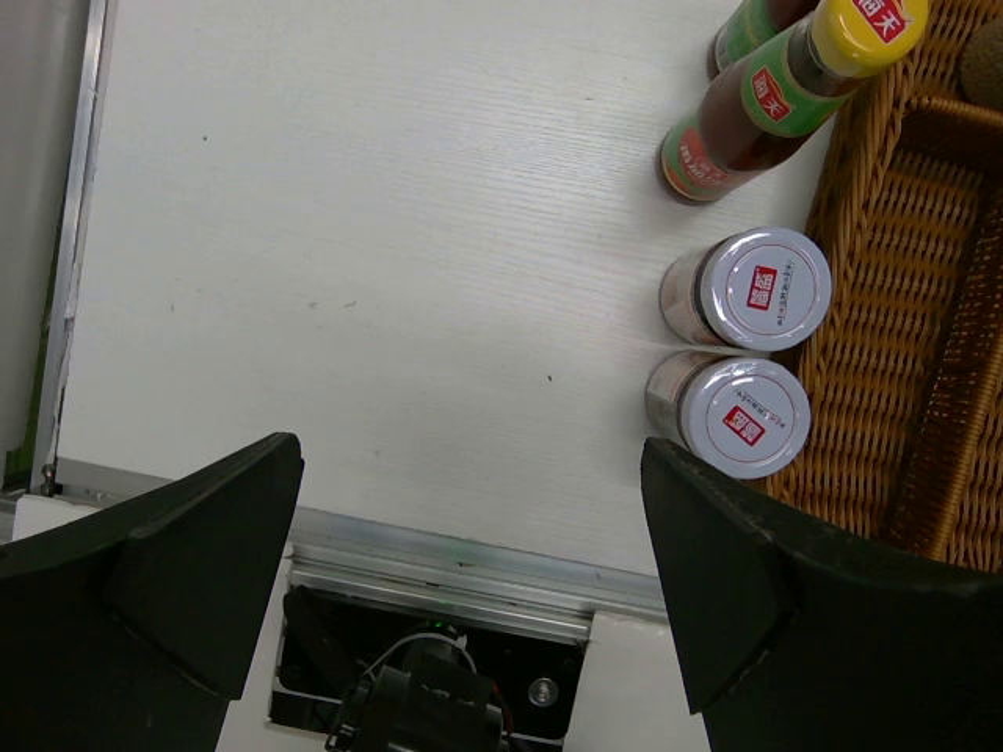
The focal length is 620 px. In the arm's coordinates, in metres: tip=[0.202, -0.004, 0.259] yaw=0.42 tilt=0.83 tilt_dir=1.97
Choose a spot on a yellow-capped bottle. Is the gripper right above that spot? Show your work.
Yellow-capped bottle: at (774, 97)
Spot straight below the gripper: (477, 386)
Offset right in the image ≈ 0.119 m
Offset up in the image ≈ 0.124 m
Image right, in the arm's axes = (cos(yaw), sin(yaw)) = (cos(0.42), sin(0.42)) = (0.913, 0.408)
Image up, in the arm's axes = (-sin(yaw), cos(yaw)) = (-0.408, 0.913)
Move = offset right * image right + offset up * image up = 0.119 * (0.913, 0.408) + 0.124 * (-0.408, 0.913) = (0.058, 0.162) m
New position = tip + move = (0.202, -0.004) + (0.058, 0.162) = (0.260, 0.158) m
Length of the move = sqrt(0.058^2 + 0.162^2) = 0.172 m
Lined up (within 0.02 m)? 0.172 >= 0.02, so no
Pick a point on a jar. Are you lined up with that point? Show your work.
Jar: at (757, 290)
Spot straight below the gripper: (477, 386)
Offset right in the image ≈ 0.136 m
Offset up in the image ≈ 0.053 m
Image right, in the arm's axes = (cos(yaw), sin(yaw)) = (cos(0.42), sin(0.42)) = (0.913, 0.408)
Image up, in the arm's axes = (-sin(yaw), cos(yaw)) = (-0.408, 0.913)
Move = offset right * image right + offset up * image up = 0.136 * (0.913, 0.408) + 0.053 * (-0.408, 0.913) = (0.103, 0.104) m
New position = tip + move = (0.202, -0.004) + (0.103, 0.104) = (0.305, 0.100) m
Length of the move = sqrt(0.103^2 + 0.104^2) = 0.146 m
Lined up (within 0.02 m)? 0.146 >= 0.02, so no
